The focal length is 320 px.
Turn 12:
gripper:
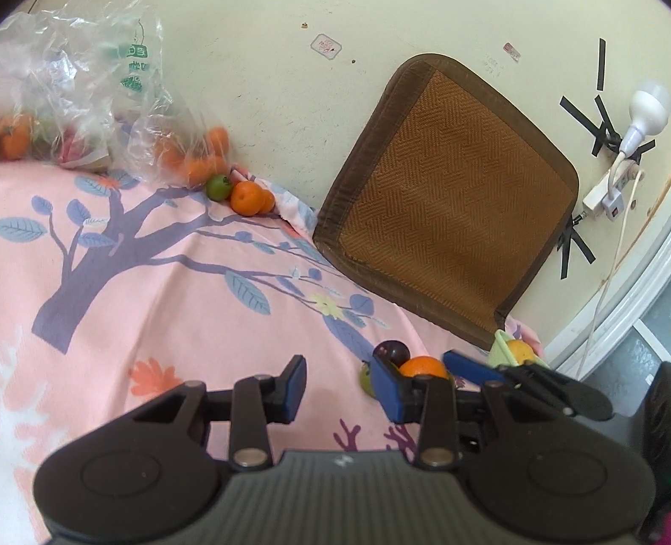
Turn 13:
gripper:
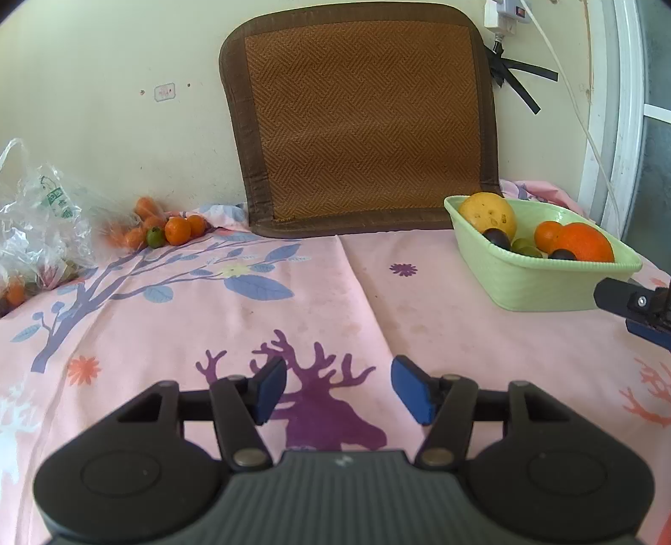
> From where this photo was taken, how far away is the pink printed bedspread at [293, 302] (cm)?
24.2
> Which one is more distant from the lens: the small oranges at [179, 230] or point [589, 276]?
small oranges at [179, 230]
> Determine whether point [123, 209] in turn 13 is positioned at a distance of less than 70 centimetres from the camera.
yes
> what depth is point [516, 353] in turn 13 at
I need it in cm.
17.7
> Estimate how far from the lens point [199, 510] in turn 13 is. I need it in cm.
4.0
